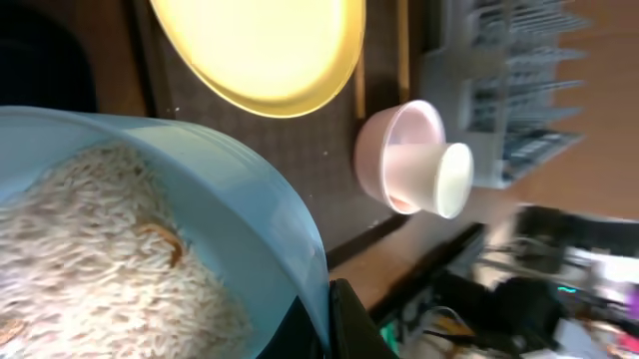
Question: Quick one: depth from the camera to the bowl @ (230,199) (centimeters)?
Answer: Estimated at 6.8 centimeters.

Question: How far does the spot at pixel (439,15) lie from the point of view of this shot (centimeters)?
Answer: Roughly 37.8 centimeters from the viewpoint.

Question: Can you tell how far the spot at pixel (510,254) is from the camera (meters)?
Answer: Depth: 2.990 meters.

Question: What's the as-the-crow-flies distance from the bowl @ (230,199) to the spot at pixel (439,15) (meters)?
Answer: Best guess: 0.400 meters.

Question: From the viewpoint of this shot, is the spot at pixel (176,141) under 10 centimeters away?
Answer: Yes

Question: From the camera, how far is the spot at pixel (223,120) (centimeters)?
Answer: 23.7 centimeters, roughly.

